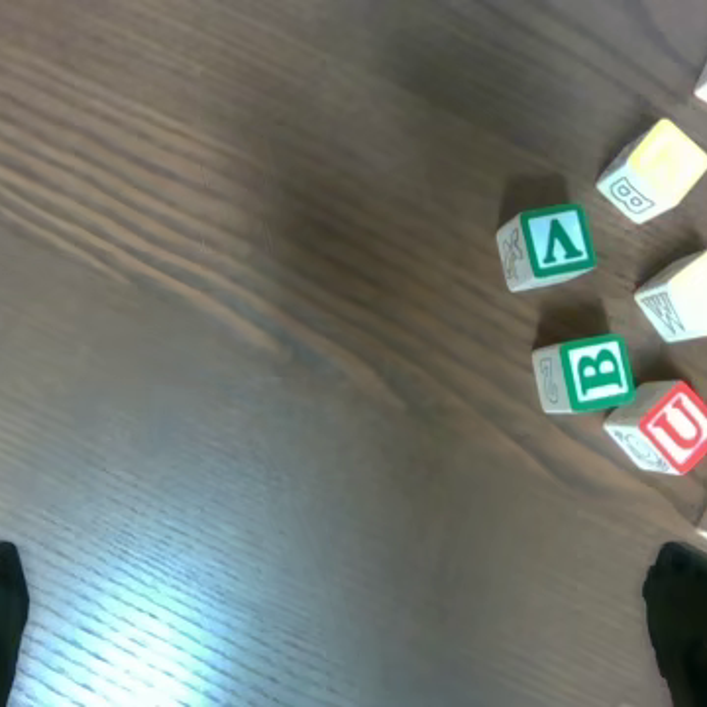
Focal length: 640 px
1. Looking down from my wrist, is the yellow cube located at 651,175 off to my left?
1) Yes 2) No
2
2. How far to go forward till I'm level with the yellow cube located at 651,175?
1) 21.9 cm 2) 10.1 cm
1
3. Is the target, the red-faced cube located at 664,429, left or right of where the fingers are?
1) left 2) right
2
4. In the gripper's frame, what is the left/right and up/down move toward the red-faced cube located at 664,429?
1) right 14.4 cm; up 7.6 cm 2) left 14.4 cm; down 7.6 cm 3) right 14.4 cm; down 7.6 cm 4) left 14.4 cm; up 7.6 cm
3
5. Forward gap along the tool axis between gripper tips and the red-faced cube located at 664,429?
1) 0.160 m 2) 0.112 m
1
